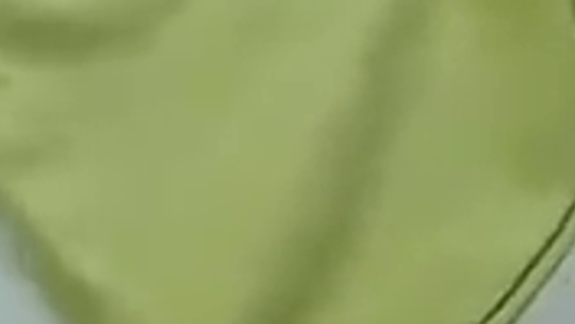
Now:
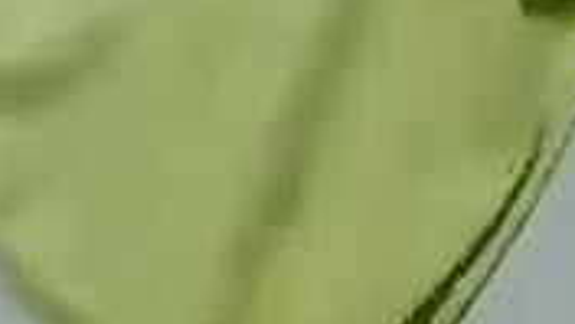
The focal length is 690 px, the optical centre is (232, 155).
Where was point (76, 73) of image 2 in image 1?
[120, 28]
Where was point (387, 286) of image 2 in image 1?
[418, 306]
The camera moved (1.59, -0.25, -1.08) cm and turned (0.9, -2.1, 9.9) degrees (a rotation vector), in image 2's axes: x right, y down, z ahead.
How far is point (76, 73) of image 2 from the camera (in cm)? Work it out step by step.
Same point in image 1: (120, 28)
Lens distortion: small
Without the rotation = (120, 28) rotated by (-0.9, 2.1, -9.9) degrees = (127, 59)
Parallax in x = 127 − 76 = 51 px
Pixels from centre = 127 − 232 = -105 px
Depth = (focal length × move right − pixels from centre × move ahead) ÷ parallax = (690 × 1.59 − (-105) × (-1.08)) ÷ 51 = (1097.1 − 113.4) ÷ 51 = 983.7 ÷ 51 = 19.3 cm
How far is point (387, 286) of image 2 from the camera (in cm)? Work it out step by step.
Same point in image 1: (418, 306)
Lens distortion: too large to triangulate
Estimated depth ≈ 15.4 cm
